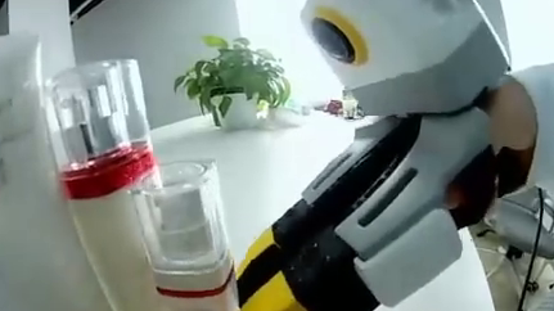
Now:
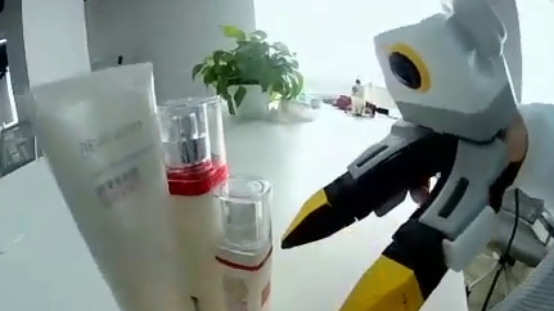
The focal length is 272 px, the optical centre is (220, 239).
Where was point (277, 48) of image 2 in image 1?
[260, 54]
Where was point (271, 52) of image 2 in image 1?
[255, 58]
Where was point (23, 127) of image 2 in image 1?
hidden
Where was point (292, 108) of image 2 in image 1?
[279, 115]
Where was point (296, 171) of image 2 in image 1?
[283, 176]
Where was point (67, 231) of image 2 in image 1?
hidden
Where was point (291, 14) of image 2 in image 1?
[275, 24]
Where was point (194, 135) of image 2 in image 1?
[101, 115]
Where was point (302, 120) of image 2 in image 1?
[289, 126]
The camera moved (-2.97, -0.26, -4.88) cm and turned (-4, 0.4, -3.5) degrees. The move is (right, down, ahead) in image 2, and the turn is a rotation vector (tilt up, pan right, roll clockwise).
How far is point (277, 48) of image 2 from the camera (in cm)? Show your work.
Match in image 1: (260, 54)
Lens distortion: too large to triangulate
Depth ≈ 81.7 cm
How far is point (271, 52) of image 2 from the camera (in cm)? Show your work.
Match in image 1: (255, 58)
Lens distortion: too large to triangulate
Depth ≈ 78.9 cm
